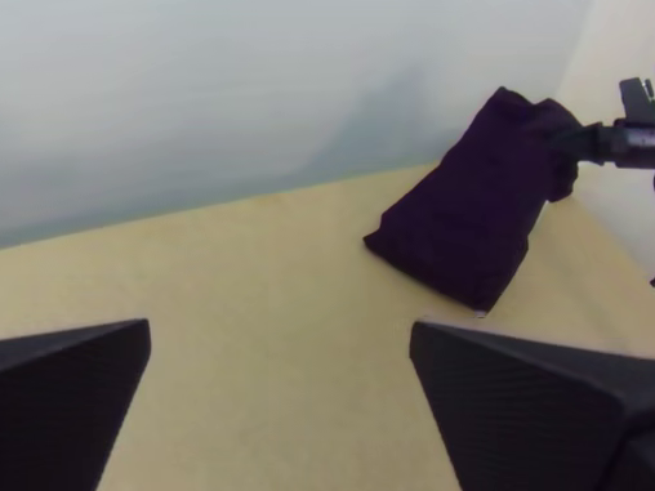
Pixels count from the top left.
Q: Find the distance between the surface at (543, 128) and the camera.
A: 0.492m
Q: Find the distance between the surface at (379, 150) and the camera.
A: 0.888m
Q: Find the distance between the surface at (355, 77) and the camera.
A: 0.723m
Q: Find the distance between the surface at (275, 101) and the camera.
A: 0.676m
Q: Find the distance between the surface at (203, 251) and the camera.
A: 0.537m
Q: Find the distance between the surface at (88, 416) and the camera.
A: 0.074m
Q: Camera-to-surface at (290, 120) range?
A: 0.720m
Q: The surface at (203, 251) to the surface at (355, 77), how far?
A: 0.404m
